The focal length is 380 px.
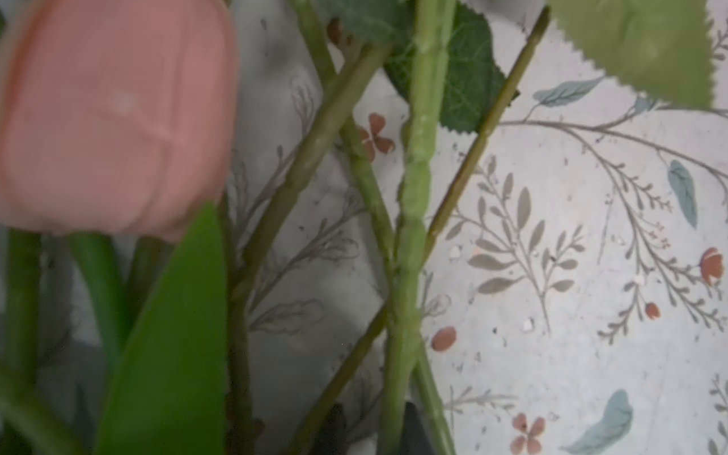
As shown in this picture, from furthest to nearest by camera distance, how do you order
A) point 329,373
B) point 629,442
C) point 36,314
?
point 629,442 → point 329,373 → point 36,314

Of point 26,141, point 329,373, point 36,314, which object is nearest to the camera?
point 26,141

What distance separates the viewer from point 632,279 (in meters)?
0.12

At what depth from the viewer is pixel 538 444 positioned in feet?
0.38

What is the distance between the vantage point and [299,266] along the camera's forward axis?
0.10m

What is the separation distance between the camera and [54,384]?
85 mm

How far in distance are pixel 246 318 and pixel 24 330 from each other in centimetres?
4.2

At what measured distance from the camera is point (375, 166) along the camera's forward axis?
102 mm

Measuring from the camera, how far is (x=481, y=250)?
0.11 meters

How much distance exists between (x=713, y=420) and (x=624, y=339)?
0.156 ft

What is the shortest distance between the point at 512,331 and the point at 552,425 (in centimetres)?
3.0

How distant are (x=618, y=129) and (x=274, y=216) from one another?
0.372 ft

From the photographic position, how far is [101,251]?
0.244 ft

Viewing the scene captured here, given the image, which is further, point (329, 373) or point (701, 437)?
point (701, 437)

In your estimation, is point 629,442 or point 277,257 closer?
point 277,257

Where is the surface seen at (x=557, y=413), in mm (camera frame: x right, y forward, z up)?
(59, 117, -52)

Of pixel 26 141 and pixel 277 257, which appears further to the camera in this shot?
pixel 277 257

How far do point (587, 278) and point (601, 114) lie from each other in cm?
5.0

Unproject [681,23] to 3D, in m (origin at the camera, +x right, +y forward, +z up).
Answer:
(0.059, 0.068, 0.036)

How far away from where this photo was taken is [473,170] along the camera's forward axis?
110 mm

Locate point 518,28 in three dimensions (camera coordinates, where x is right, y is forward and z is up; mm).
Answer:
(47, 113, 57)

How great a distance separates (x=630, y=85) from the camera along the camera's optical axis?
75 mm
